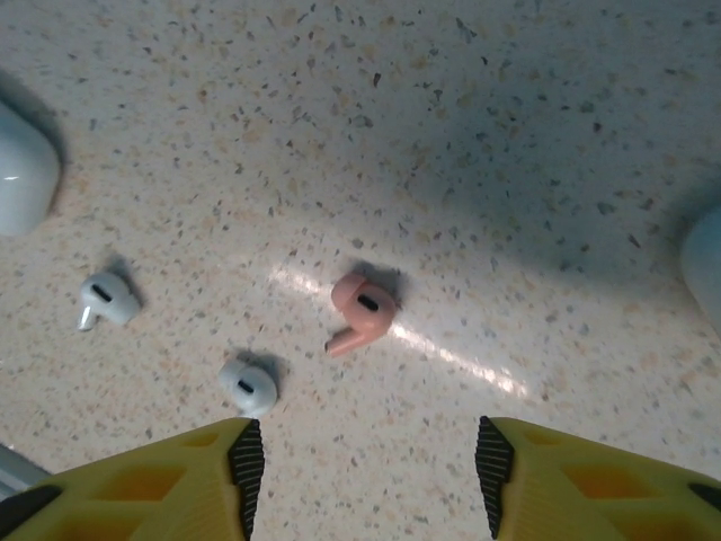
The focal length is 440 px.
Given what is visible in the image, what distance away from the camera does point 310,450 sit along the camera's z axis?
173 millimetres

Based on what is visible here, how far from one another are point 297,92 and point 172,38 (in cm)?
4.5

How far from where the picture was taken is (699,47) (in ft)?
0.332

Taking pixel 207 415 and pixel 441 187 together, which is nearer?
pixel 441 187

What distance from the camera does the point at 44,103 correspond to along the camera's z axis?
0.157 meters

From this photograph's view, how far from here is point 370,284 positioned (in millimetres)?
137

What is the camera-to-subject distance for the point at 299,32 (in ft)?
0.410

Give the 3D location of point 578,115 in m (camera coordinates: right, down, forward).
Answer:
(0.055, -0.041, 0.112)

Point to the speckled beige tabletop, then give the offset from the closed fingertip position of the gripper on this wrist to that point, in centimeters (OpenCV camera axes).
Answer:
(507, 135), offset (3.8, -7.2, 2.5)

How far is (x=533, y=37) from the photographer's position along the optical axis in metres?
0.109

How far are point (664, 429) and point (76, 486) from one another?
14.9cm

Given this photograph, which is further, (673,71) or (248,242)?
(248,242)

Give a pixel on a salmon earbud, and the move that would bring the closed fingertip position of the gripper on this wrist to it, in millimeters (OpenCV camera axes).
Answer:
(364,310), offset (-1, -24, 38)

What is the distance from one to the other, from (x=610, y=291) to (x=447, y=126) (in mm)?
65

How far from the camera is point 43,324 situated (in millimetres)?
194

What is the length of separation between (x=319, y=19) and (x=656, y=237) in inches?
4.29

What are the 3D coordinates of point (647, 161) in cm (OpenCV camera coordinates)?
(7.2, -2.9, 11.1)

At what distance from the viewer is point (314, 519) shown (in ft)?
0.604

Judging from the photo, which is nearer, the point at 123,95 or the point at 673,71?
the point at 673,71
